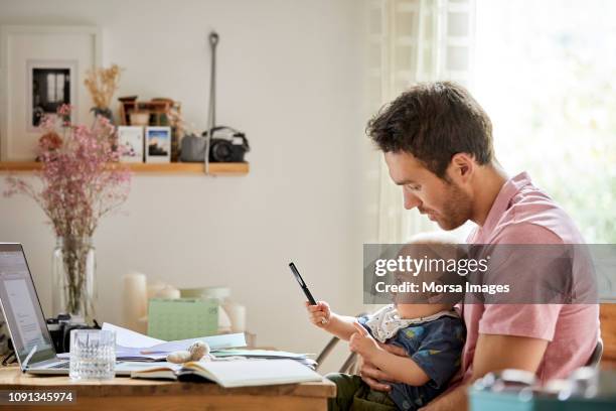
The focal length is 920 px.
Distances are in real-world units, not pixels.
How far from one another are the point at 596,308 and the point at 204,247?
239cm

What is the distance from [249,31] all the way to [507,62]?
3.84ft

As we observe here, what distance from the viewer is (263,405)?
1.79 m

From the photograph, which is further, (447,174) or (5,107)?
(5,107)

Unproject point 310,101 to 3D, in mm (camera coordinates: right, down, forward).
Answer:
(11, -474, 4191)

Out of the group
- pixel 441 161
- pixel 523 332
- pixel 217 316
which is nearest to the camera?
pixel 523 332

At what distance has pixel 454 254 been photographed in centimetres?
233

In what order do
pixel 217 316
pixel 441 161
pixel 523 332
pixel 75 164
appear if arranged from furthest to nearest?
pixel 75 164
pixel 217 316
pixel 441 161
pixel 523 332

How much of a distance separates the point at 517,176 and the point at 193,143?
2.09 metres

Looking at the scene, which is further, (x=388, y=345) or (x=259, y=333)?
(x=259, y=333)

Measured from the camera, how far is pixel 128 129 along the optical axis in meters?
3.97

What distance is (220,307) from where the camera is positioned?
3.46 m

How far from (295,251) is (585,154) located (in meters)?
1.34

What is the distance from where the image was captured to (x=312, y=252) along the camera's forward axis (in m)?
4.18

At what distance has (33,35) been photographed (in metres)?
4.03

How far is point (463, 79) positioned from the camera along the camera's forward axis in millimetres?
3719

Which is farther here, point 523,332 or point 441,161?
point 441,161

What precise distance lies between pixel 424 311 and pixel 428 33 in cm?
179

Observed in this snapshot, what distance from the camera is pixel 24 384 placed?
1.80 meters

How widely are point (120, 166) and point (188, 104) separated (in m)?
0.42

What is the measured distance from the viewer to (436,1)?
3.75 metres

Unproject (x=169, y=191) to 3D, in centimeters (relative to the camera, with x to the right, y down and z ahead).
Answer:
(-62, -6, 412)

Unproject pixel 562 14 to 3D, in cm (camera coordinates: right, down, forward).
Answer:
(100, -75, 361)
